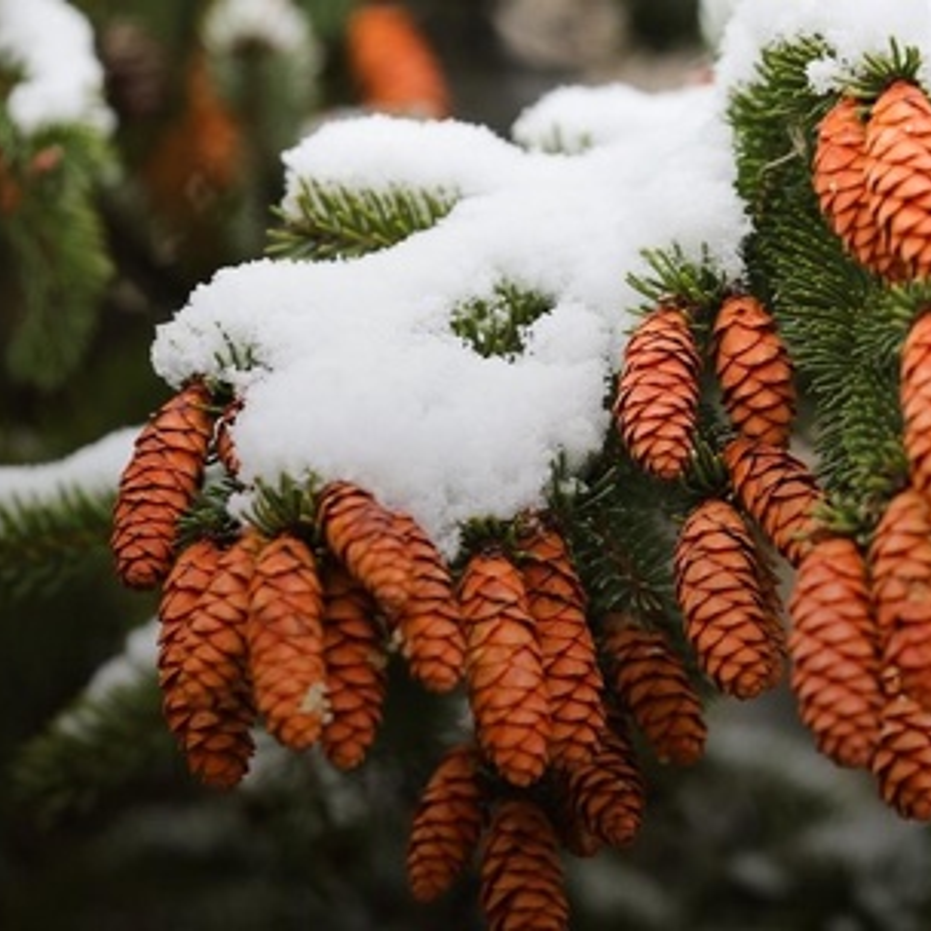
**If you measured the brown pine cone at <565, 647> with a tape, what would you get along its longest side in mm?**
72 mm

